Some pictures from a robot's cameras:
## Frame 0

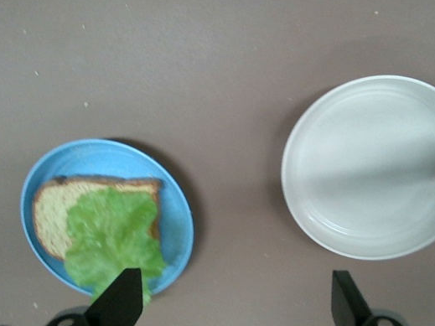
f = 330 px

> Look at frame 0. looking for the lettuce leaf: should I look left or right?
left
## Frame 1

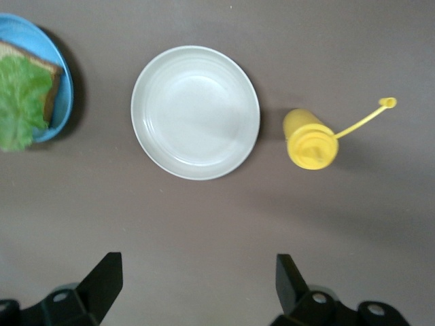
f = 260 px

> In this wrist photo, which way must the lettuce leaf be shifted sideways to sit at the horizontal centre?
right
